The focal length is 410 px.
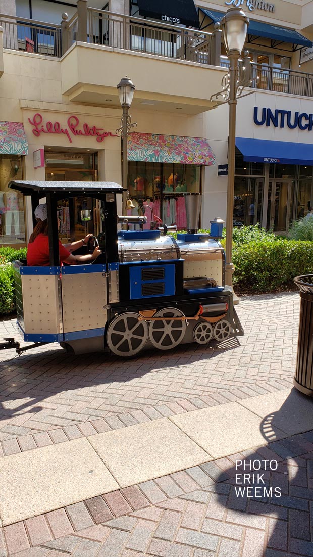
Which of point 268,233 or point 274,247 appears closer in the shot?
point 274,247

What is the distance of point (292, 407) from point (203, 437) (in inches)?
45.2

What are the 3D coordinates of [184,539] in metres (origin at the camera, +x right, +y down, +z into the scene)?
(0.18, 1.64, 2.58)

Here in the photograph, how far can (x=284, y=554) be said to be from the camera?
2482mm

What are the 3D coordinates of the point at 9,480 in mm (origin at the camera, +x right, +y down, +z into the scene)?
(-1113, 1531, 3125)

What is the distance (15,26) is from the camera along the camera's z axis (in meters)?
13.3

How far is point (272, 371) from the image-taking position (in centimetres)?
521

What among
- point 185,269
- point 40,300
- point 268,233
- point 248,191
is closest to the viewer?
point 40,300

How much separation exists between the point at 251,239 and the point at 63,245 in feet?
21.7

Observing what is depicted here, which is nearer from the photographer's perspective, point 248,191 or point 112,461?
point 112,461

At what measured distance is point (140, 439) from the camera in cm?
365

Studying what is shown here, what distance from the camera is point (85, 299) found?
199 inches

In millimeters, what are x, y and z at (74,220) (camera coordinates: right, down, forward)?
(-1167, -835, 5895)

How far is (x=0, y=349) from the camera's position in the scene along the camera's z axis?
5.07m

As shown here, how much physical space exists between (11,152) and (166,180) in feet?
20.1

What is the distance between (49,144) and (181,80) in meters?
4.86

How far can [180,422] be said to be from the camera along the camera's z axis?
12.9 feet

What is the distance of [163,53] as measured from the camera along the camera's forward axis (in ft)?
48.2

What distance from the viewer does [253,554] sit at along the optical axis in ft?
8.15

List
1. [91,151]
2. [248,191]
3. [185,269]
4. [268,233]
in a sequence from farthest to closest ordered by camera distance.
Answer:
[248,191] → [91,151] → [268,233] → [185,269]

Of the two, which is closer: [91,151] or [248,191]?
[91,151]

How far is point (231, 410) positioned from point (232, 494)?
123 cm

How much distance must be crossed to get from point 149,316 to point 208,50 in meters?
12.7
